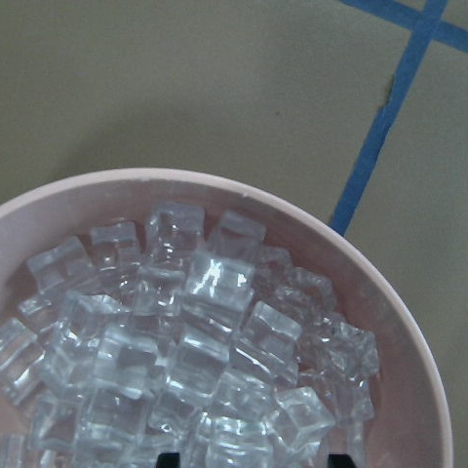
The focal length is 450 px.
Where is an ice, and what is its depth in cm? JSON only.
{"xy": [236, 238], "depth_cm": 18.5}
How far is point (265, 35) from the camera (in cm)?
23.3
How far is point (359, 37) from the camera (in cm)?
23.1
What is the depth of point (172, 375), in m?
0.187
